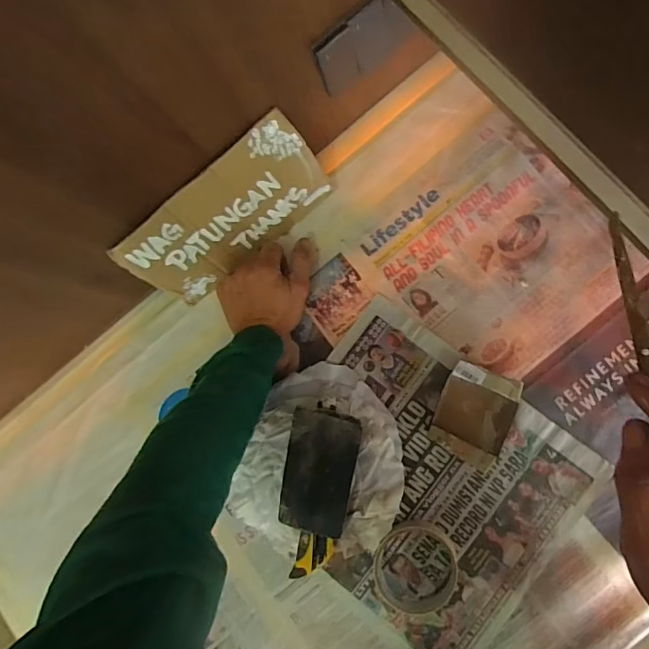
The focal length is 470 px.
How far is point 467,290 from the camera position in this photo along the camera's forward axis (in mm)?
509

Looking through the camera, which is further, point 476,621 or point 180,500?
point 476,621

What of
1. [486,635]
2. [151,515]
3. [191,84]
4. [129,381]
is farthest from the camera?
[129,381]

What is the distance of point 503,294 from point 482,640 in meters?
0.364

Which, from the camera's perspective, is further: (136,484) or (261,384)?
(261,384)

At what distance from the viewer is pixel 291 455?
1.599ft

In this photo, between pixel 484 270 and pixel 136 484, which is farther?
pixel 484 270

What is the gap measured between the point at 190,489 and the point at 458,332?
312 mm

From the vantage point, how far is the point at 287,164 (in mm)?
516

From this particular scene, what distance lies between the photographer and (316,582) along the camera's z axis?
20.46 inches

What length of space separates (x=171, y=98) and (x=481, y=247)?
33.4 cm

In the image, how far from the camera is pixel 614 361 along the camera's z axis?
18.25 inches

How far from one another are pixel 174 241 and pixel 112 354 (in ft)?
0.593

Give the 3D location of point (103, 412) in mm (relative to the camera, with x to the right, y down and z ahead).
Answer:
(-260, 105, 606)

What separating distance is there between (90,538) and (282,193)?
37.3cm

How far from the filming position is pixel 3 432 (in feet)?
2.116

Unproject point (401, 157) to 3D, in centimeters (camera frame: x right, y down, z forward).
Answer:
(9.5, -20.1, 55.1)

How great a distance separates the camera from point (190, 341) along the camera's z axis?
59.4 centimetres

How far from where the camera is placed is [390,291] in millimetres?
532

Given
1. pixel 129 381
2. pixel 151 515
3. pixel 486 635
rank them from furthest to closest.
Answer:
1. pixel 129 381
2. pixel 486 635
3. pixel 151 515

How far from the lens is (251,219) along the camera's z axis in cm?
54.4

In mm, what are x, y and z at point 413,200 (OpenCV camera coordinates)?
(108, -147, 539)

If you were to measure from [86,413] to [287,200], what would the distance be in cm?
35.3
